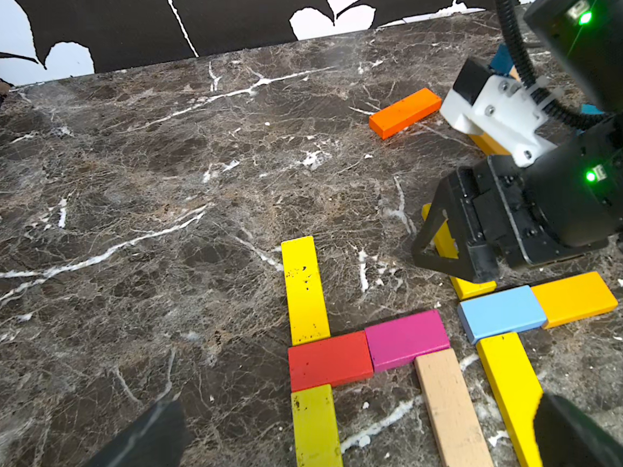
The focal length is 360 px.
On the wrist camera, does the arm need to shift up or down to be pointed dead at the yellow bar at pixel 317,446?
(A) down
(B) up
A

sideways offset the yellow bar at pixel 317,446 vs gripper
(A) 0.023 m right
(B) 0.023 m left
B

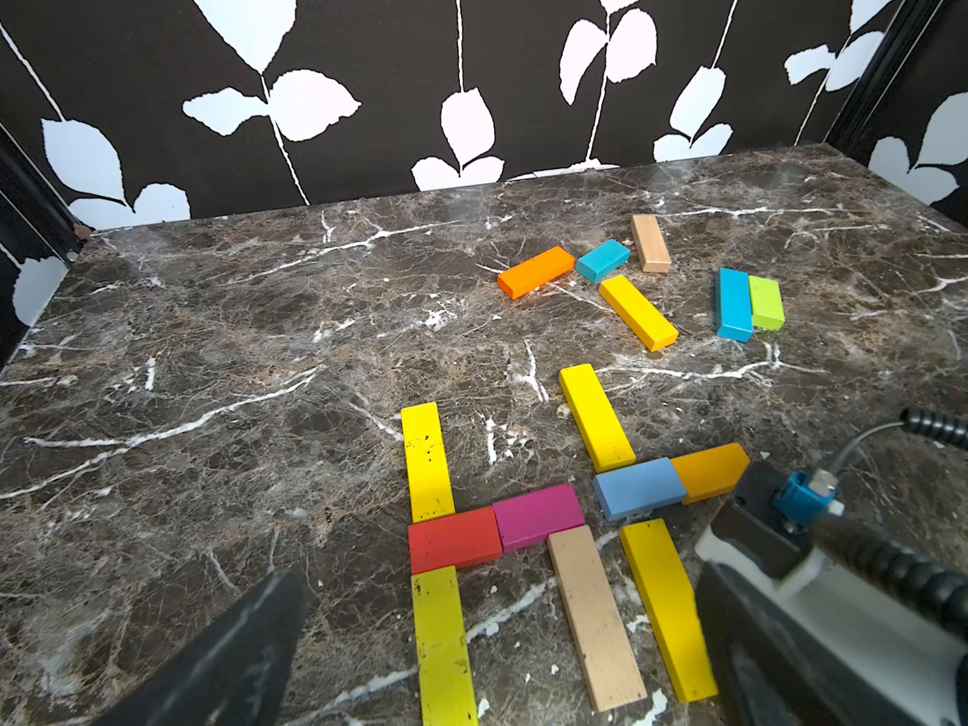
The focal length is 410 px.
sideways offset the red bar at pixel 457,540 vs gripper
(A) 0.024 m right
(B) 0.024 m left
B

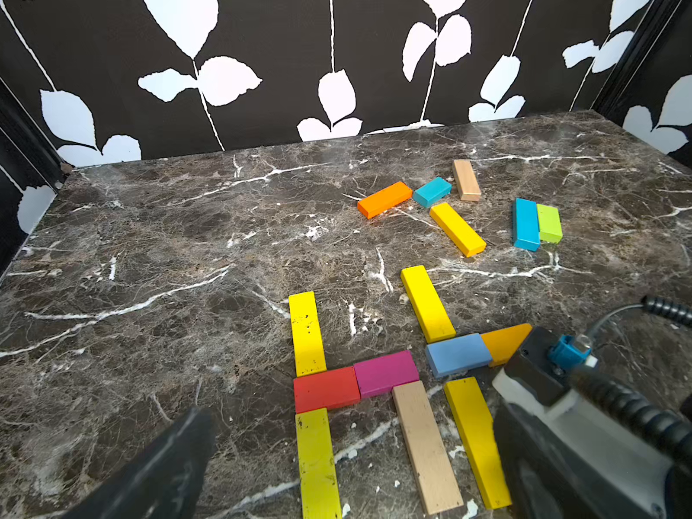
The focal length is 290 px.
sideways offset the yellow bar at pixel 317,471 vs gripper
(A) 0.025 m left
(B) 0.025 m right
A

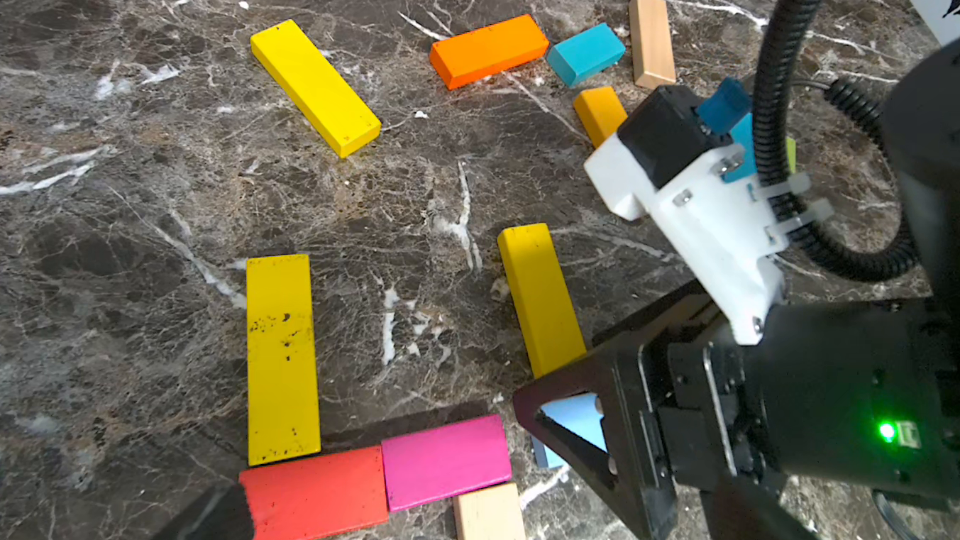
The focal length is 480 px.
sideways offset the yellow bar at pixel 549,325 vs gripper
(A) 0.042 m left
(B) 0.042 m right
B

